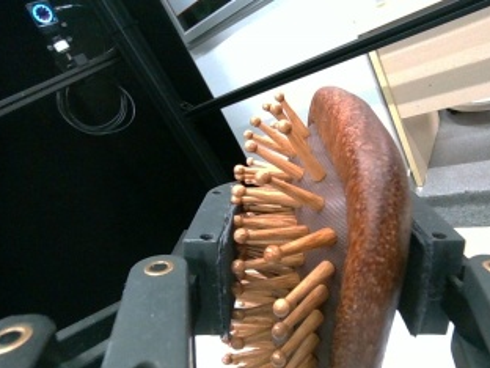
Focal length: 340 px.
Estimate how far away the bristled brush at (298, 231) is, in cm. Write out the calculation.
Actual size ≈ 4.2 cm
Edge pixels: (234, 229), (407, 237)
Size in the image = √((407 − 234)² + (237 − 229)²) = 173 px
Depth = focal length × actual size ÷ size in the image = 340 × 4.2 ÷ 173 = 8.3 cm
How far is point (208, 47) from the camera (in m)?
1.465
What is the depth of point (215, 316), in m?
0.081
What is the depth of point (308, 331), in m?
0.081
